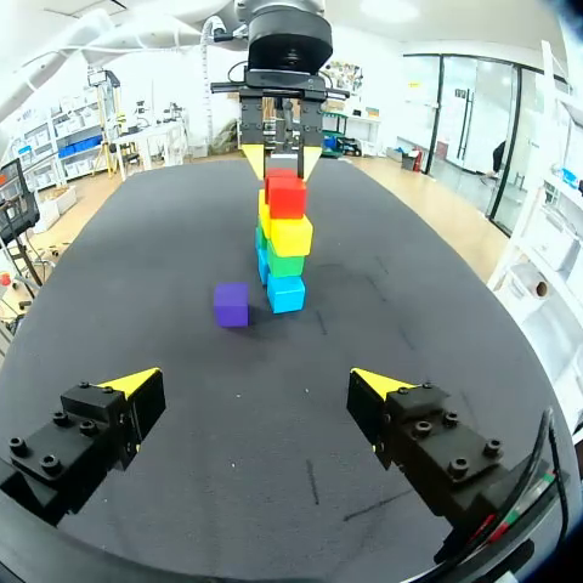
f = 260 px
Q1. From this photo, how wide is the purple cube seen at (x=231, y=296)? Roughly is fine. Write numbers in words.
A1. three centimetres

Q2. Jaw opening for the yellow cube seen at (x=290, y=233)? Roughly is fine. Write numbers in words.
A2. four centimetres

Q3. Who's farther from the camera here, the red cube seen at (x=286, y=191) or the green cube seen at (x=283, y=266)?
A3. the green cube

